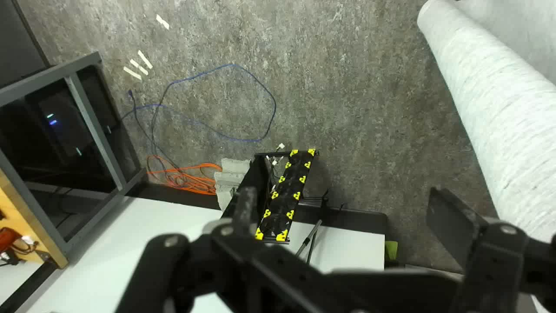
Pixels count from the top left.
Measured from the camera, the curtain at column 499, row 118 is 40 centimetres away.
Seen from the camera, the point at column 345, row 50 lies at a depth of 147 centimetres.
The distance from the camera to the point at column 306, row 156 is 180 centimetres.
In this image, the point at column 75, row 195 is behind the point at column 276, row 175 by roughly 36 centimetres.
